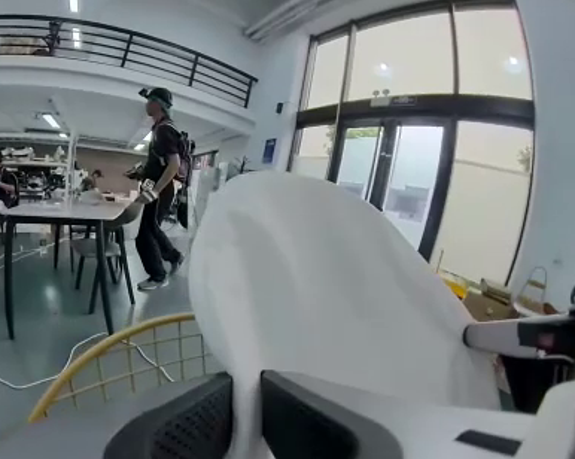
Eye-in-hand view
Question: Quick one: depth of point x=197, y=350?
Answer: 43.3 in

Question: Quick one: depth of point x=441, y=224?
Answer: 92.5 in

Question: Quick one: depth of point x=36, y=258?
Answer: 57.0 in

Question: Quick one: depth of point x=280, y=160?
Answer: 149.9 in

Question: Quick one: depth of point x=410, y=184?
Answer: 103.3 in

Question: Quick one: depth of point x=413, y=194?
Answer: 102.0 in

